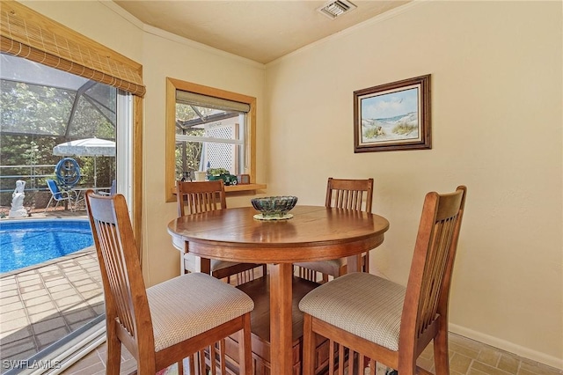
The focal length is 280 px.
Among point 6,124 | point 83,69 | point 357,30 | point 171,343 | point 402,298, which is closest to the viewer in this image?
point 171,343

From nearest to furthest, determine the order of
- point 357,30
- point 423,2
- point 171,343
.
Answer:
point 171,343
point 423,2
point 357,30

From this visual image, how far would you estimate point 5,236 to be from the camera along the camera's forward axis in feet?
5.18

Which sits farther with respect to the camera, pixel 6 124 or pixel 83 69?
pixel 83 69

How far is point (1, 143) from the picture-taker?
150 cm

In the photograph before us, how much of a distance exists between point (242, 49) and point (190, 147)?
122 centimetres

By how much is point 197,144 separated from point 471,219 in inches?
102

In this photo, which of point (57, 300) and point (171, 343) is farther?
point (57, 300)

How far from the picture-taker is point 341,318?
3.71 feet

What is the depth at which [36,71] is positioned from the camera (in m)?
1.66

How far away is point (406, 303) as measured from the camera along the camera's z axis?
3.19ft

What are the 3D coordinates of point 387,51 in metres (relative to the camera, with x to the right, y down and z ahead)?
(0.90, -1.16, 2.39)

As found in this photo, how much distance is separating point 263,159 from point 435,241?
2759mm

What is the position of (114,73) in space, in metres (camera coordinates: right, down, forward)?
(-1.23, -0.84, 2.07)

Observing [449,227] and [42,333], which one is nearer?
[449,227]

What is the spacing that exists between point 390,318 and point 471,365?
112cm

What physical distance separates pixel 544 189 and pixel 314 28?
219 centimetres

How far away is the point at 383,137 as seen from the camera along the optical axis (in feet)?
7.90

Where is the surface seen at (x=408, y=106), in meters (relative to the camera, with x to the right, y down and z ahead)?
(1.02, -0.65, 2.25)

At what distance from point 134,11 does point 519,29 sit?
2800 millimetres

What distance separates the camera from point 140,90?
2.36 m

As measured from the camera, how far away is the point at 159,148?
265cm

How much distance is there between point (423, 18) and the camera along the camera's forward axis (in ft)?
7.12
